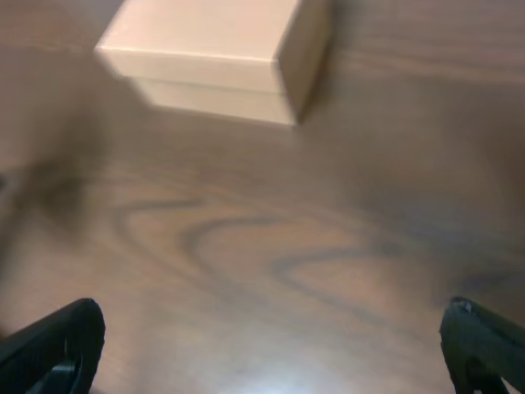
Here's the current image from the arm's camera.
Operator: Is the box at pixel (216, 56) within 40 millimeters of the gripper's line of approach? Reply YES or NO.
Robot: NO.
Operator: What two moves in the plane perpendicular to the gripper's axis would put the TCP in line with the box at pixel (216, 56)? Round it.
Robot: 2 inches to the left and 2 inches up.
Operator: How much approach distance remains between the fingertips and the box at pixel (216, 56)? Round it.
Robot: 10 inches.
